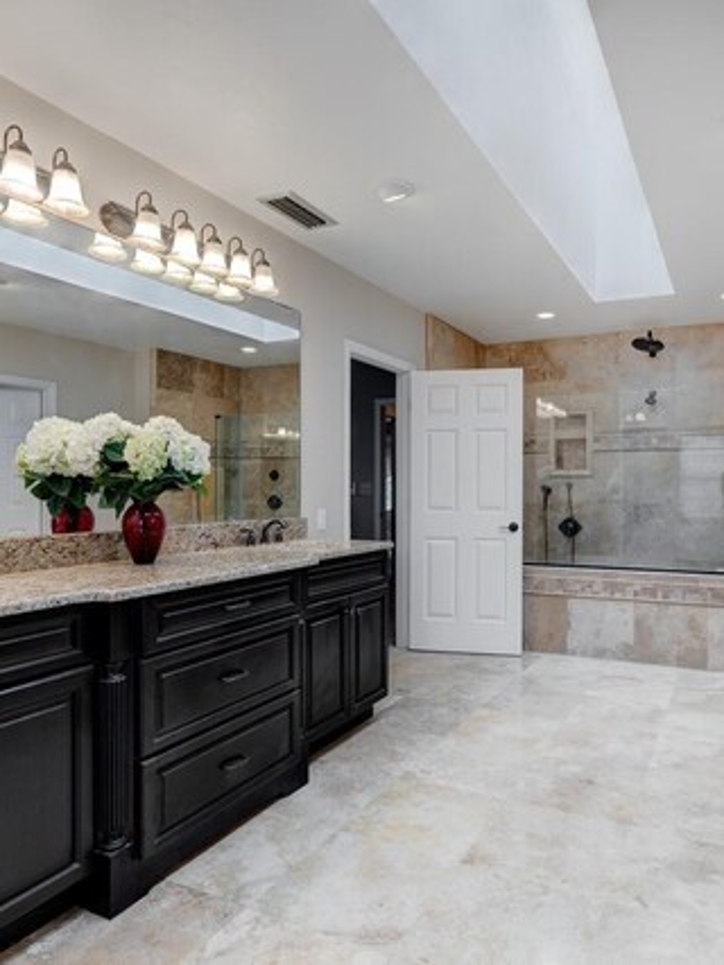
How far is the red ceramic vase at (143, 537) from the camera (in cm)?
247.7
